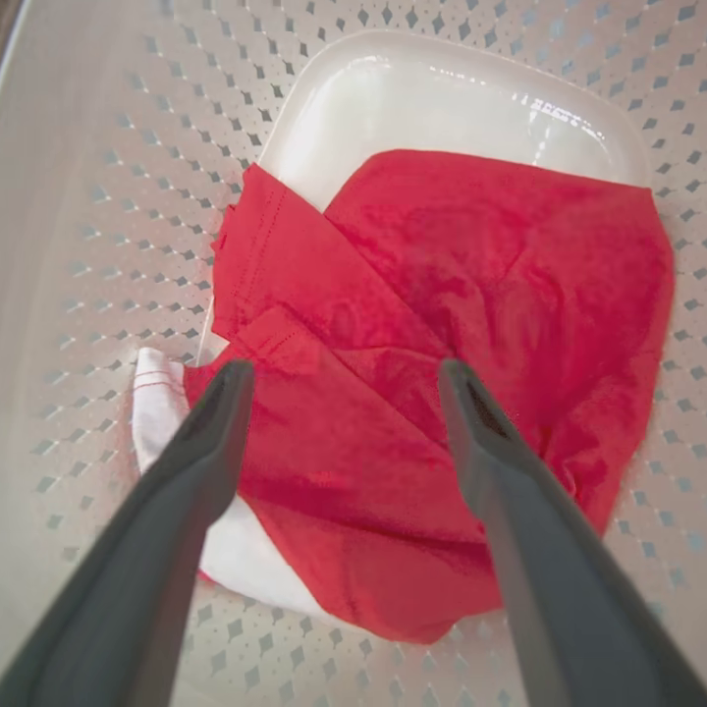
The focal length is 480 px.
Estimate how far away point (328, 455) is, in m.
0.189
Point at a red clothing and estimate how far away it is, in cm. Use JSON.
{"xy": [482, 261], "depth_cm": 20.5}
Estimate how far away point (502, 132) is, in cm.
22.9
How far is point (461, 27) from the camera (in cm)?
20.8
